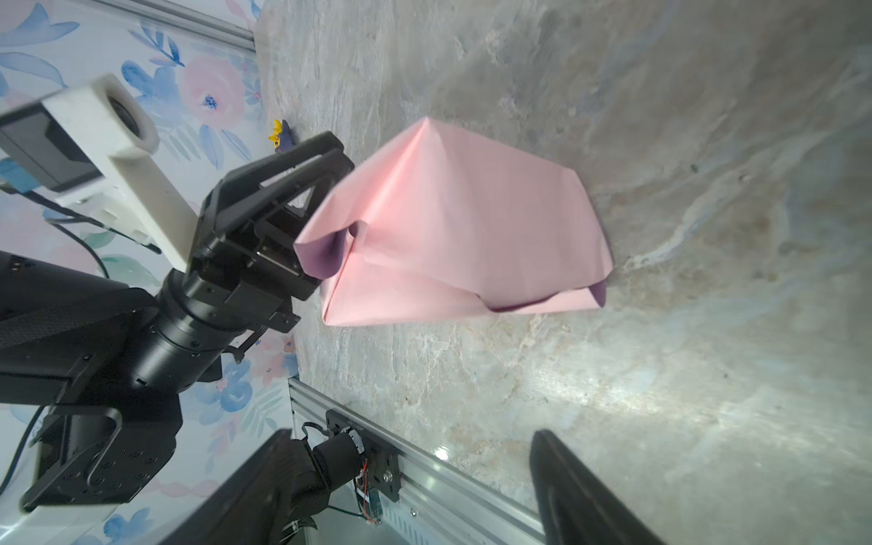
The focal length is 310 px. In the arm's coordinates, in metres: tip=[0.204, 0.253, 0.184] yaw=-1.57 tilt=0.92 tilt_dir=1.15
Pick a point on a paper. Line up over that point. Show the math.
Paper: at (401, 248)
Where the gripper would land: (605, 329)
Gap right in the picture: about -0.034 m
Gap up in the picture: about 0.055 m
Picture right, in the arm's axes = (cos(yaw), sin(yaw)) = (cos(-1.57), sin(-1.57)) = (0.001, -1.000)
Picture up, in the arm's axes = (-sin(yaw), cos(yaw)) = (1.000, 0.001)
Move = gap right * picture right + gap up * picture up = -0.034 * (0.001, -1.000) + 0.055 * (1.000, 0.001) = (0.055, 0.034) m
New position = tip + move = (0.204, 0.253) + (0.055, 0.034) = (0.259, 0.287) m
Distance to move = sqrt(0.055^2 + 0.034^2) = 0.065 m
Lined up to begin with (within 0.02 m)? 0.065 >= 0.02, so no
